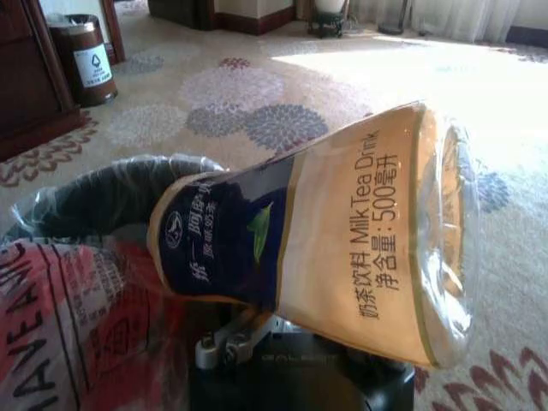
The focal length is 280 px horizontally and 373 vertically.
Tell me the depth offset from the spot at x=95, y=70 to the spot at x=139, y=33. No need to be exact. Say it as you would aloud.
Ninety-four centimetres

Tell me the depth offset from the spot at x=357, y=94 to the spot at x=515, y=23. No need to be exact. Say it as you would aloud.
Sixty-nine centimetres

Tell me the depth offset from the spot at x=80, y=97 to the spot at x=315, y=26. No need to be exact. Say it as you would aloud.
Ninety-eight centimetres

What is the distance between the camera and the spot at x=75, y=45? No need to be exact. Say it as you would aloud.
One hundred twenty centimetres

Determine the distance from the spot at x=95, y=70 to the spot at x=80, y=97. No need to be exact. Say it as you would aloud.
Twelve centimetres

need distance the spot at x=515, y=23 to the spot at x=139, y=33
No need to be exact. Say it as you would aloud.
Two hundred ninety-six centimetres

